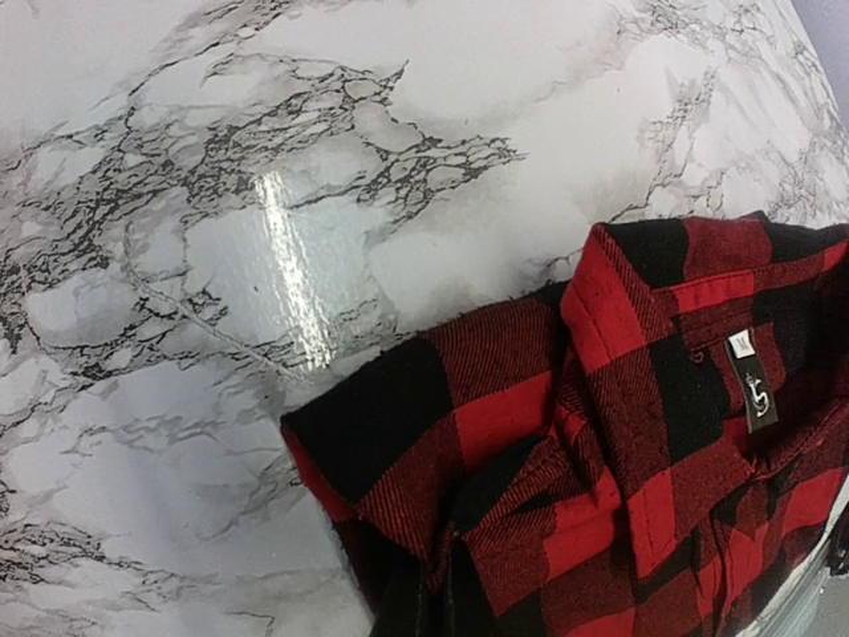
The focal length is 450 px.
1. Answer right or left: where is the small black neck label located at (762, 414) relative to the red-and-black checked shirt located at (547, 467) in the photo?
Right
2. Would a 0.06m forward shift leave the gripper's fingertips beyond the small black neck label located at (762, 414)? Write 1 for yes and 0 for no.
1
